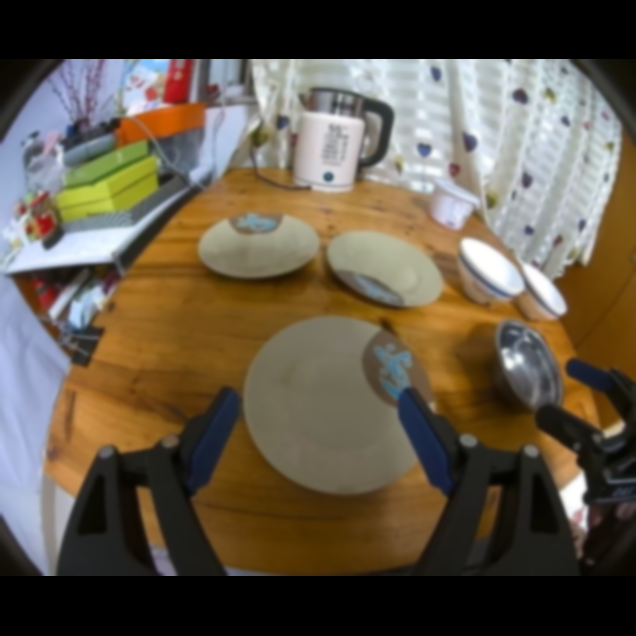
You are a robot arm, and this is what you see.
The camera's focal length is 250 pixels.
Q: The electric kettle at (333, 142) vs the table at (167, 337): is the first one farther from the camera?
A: yes
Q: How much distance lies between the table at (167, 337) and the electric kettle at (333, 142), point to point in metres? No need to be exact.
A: About 0.45 metres, straight-line.
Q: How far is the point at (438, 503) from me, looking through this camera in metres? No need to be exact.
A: 0.13 metres or so.
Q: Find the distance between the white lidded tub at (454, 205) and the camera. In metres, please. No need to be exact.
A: The camera is 0.41 metres from the white lidded tub at (454, 205).
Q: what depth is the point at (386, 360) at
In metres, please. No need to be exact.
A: 0.21 metres from the camera.
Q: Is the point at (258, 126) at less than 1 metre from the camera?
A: yes
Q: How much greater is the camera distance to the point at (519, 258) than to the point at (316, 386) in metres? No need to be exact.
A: That's about 0.59 metres.
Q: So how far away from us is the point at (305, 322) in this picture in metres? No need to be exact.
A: It's 0.22 metres away.
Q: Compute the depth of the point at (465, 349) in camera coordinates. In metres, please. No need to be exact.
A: 0.24 metres, roughly.
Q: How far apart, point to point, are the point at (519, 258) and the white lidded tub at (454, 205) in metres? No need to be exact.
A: I get 0.73 metres.
